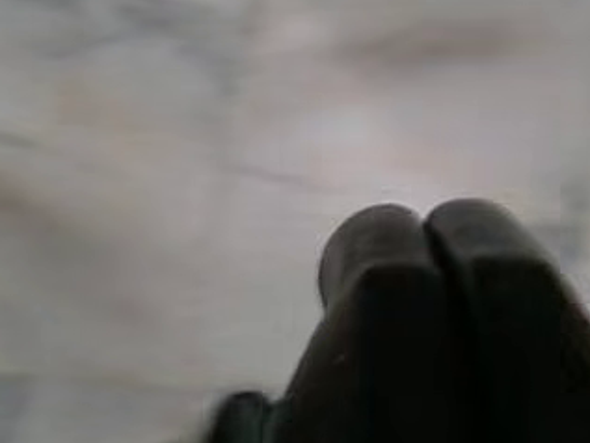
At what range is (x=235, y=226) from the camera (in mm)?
663

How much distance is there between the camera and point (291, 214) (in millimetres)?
661

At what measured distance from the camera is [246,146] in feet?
2.216

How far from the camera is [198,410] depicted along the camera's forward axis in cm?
64.3

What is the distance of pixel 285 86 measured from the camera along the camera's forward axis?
0.684 metres

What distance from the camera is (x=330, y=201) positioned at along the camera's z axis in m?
0.660

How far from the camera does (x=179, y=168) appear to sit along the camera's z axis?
67.9 cm

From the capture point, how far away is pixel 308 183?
0.664 m

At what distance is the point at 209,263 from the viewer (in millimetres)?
661
